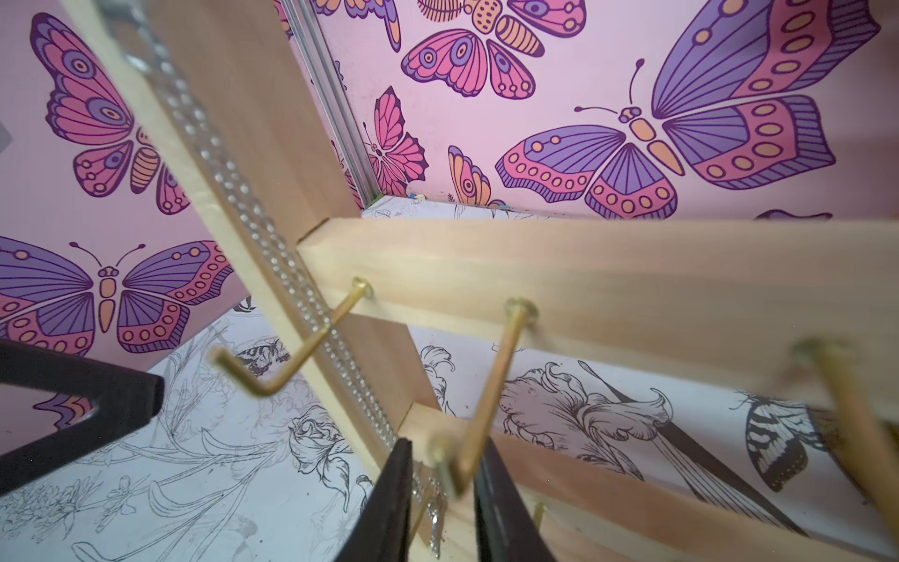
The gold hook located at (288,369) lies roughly 5.2 centimetres from the fingertips.
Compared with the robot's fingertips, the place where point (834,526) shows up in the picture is lower.
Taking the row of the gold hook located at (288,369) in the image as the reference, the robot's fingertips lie below it.
